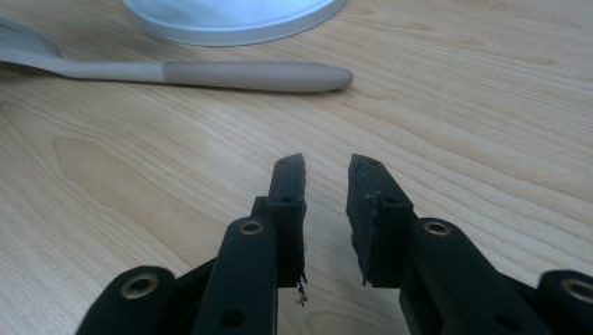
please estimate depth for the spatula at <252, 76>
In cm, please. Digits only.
18.7
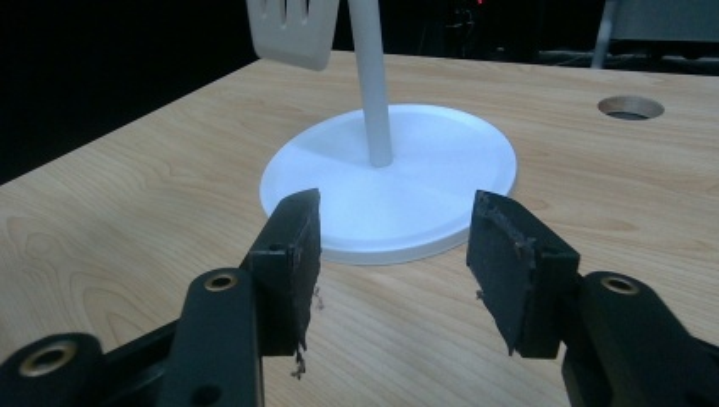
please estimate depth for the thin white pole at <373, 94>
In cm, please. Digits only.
26.6
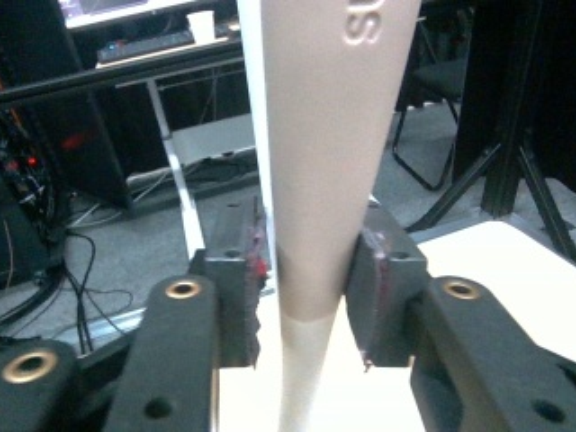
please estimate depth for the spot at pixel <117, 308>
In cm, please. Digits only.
130.8
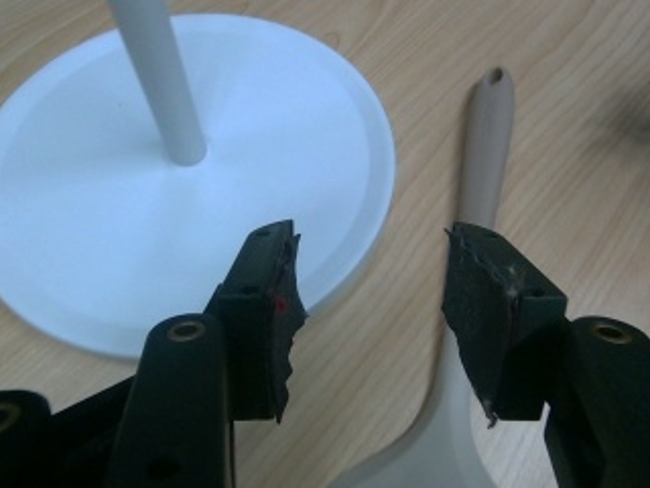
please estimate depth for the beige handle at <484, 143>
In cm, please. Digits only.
23.9
